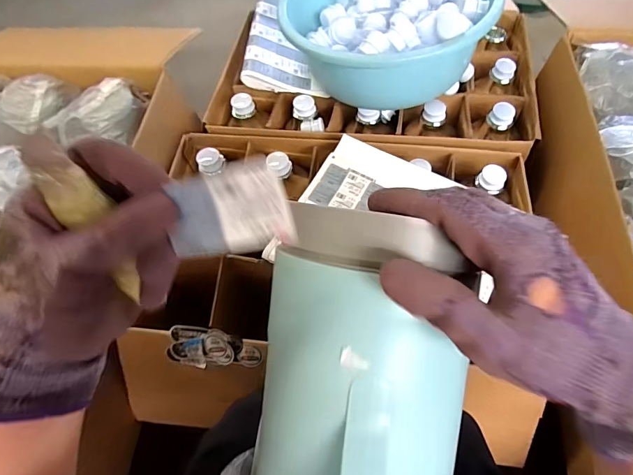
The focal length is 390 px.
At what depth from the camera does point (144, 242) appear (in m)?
0.20

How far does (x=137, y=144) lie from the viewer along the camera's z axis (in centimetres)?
63.9

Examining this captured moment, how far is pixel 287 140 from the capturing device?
2.289 feet

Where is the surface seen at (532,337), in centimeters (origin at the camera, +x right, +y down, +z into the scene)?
(9.4, 4.3, 16.2)

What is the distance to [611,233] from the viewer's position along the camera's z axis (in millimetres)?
507

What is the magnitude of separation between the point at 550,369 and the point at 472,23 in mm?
567

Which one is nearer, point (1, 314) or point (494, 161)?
point (1, 314)

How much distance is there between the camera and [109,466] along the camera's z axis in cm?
57.3

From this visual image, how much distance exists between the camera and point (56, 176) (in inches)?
7.61

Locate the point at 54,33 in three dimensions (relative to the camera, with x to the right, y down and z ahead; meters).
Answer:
(-0.628, -0.495, 1.009)

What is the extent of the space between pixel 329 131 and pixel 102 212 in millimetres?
543

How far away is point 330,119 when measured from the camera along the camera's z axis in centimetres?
73.5

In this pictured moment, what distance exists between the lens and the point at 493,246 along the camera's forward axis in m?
0.17

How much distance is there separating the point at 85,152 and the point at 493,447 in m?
0.62

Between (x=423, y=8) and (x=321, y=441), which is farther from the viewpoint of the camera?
(x=423, y=8)

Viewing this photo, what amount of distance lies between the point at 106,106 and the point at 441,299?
70.5cm

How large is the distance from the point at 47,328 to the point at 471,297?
0.648 feet

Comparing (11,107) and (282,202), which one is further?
(11,107)

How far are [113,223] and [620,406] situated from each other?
23.9 cm

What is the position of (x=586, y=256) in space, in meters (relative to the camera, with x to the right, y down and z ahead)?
(0.400, 0.027, 0.548)

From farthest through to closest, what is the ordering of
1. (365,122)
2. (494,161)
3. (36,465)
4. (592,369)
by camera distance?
(365,122) → (494,161) → (36,465) → (592,369)

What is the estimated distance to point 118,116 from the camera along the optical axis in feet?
2.27

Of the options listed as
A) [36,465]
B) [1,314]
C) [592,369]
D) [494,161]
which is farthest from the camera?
[494,161]
